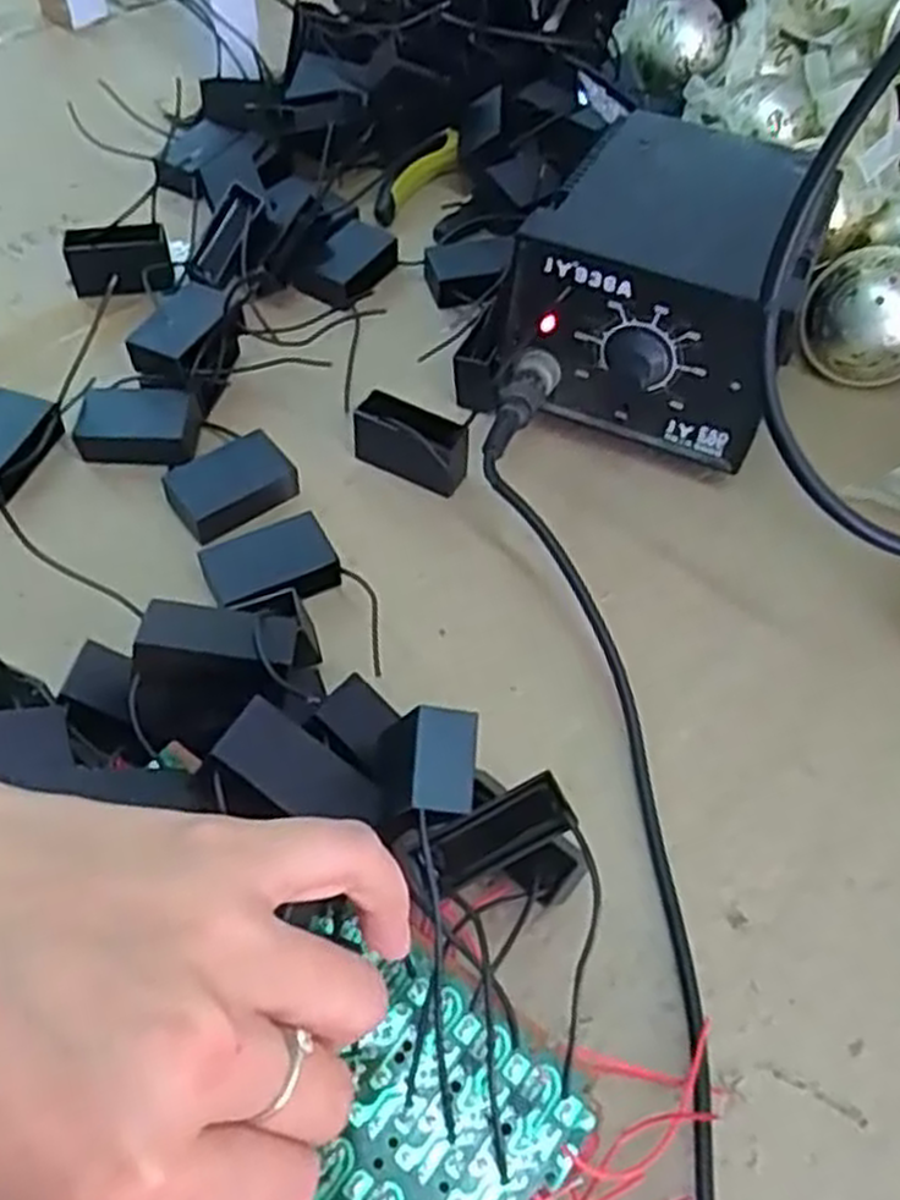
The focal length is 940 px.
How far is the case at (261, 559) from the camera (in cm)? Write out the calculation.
Opposite edges: (209, 589), (332, 545)
Actual span ≈ 5.2 cm
Span in pixels = √((332 − 209)² + (589 − 545)²) = 131 px
Depth = focal length × actual span ÷ span in pixels = 940 × 5.2 ÷ 131 = 37.3 cm
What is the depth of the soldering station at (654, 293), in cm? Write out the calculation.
Opposite edges: (679, 120), (620, 437)
Actual span ≈ 14.4 cm
Span in pixels = √((679 − 620)² + (437 − 120)²) = 322 px
Depth = focal length × actual span ÷ span in pixels = 940 × 14.4 ÷ 322 = 42.0 cm
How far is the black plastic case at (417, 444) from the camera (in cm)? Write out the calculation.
Opposite edges: (353, 419), (467, 466)
Actual span ≈ 5.3 cm
Span in pixels = √((467 − 353)² + (466 − 419)²) = 123 px
Depth = focal length × actual span ÷ span in pixels = 940 × 5.3 ÷ 123 = 40.5 cm
